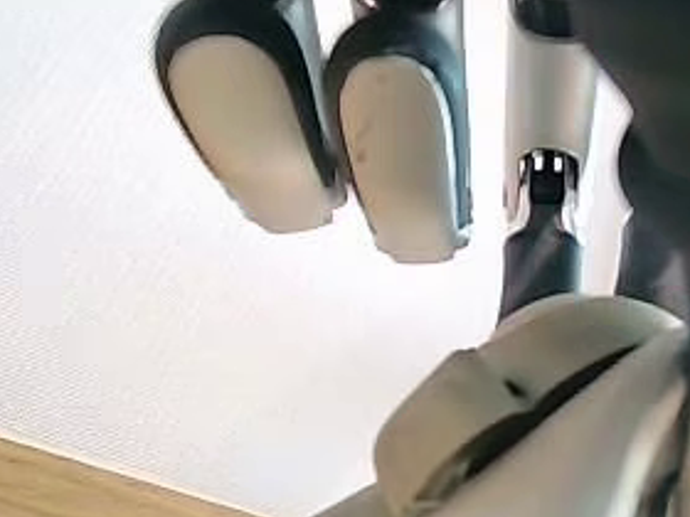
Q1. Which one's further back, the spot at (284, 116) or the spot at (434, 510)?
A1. the spot at (284, 116)

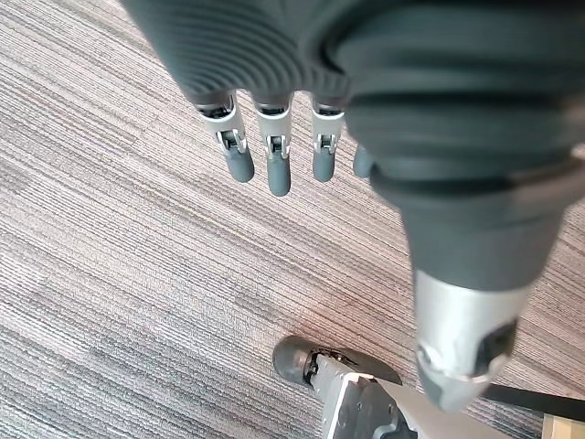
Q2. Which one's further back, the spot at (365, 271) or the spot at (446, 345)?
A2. the spot at (365, 271)

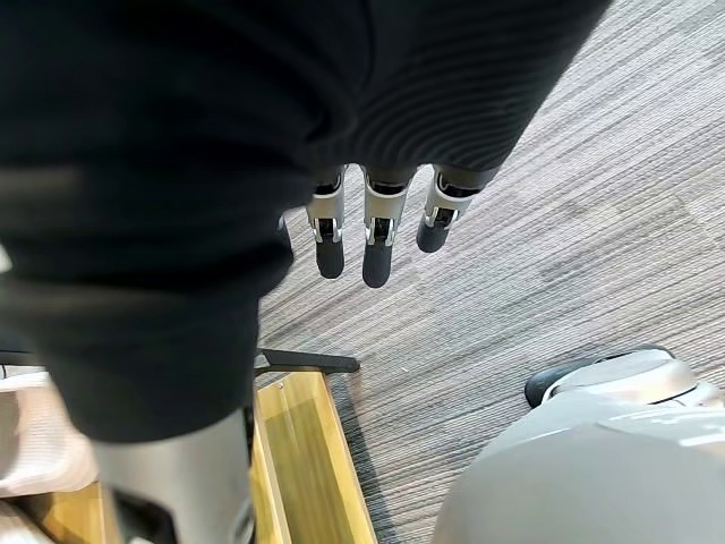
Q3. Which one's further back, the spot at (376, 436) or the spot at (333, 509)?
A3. the spot at (376, 436)

